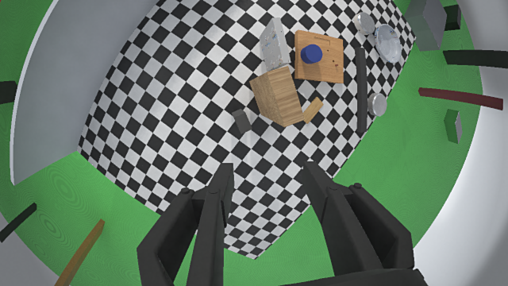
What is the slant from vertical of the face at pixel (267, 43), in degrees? 0
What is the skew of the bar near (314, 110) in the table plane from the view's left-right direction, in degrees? 49
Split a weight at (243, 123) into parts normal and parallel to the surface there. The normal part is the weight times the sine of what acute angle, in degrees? 90
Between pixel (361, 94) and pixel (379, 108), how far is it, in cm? 9.5
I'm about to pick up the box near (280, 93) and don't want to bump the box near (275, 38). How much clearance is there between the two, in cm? 1.9
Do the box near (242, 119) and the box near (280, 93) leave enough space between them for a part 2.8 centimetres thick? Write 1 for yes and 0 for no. 1
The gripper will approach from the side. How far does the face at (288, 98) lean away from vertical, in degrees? 90
